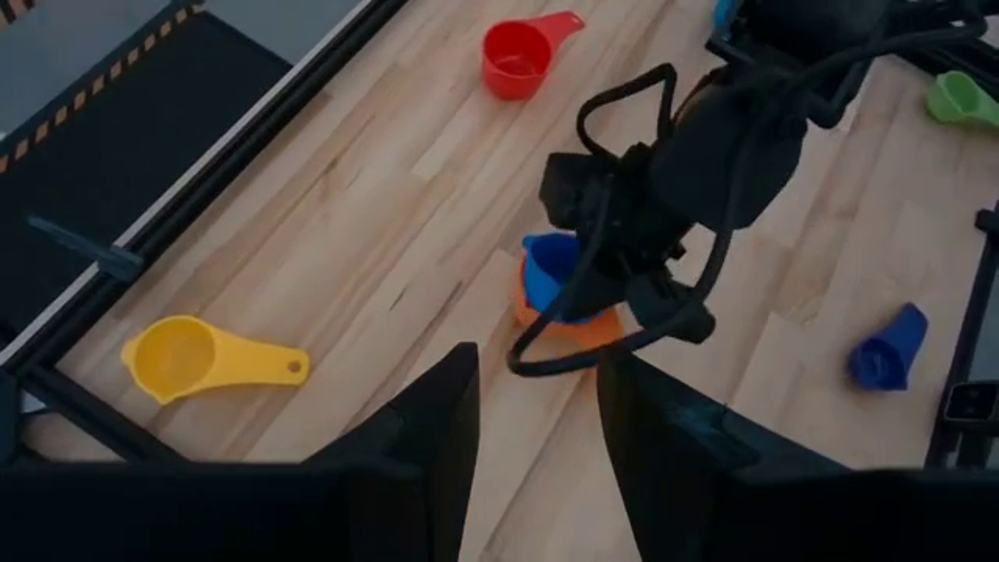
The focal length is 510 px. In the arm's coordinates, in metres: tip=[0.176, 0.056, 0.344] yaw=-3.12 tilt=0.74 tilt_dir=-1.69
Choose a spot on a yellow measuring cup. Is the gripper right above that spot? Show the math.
Yellow measuring cup: at (184, 358)
Spot straight below the gripper: (462, 461)
Error right in the image: about -0.234 m
Error up in the image: about 0.078 m
Image right, in the arm's axes = (cos(yaw), sin(yaw)) = (cos(-3.12), sin(-3.12)) = (-1.000, -0.022)
Image up, in the arm's axes = (-sin(yaw), cos(yaw)) = (0.022, -1.000)
Move = error right * image right + error up * image up = -0.234 * (-1.000, -0.022) + 0.078 * (0.022, -1.000) = (0.236, -0.073) m
Target = tip + move = (0.176, 0.056) + (0.236, -0.073) = (0.412, -0.017) m
Length of the move = sqrt(0.236^2 + (-0.073)^2) = 0.247 m
Lined up (within 0.02 m)? 0.247 >= 0.02, so no
